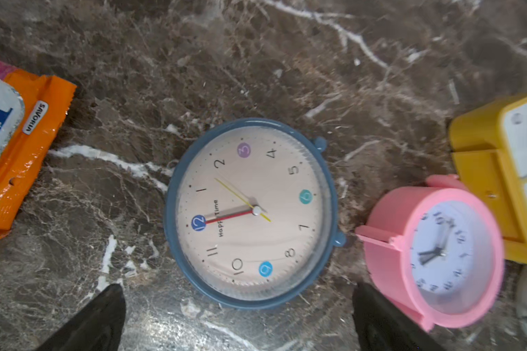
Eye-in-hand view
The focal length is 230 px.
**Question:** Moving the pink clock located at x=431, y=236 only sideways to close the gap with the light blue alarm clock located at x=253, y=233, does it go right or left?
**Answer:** left

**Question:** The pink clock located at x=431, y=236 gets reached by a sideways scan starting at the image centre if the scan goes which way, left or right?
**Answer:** right

